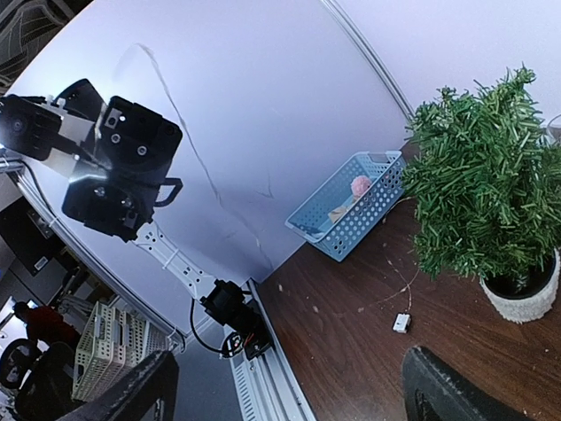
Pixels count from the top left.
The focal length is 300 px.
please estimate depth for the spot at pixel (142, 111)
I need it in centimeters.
21.2 cm.
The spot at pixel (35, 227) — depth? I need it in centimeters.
Around 71.7 cm.
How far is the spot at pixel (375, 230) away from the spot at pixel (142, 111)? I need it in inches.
The distance is about 21.5 in.
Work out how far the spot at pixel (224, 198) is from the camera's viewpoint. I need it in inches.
Looks like 31.7 in.
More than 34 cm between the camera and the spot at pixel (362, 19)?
yes
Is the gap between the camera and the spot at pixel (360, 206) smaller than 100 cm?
yes
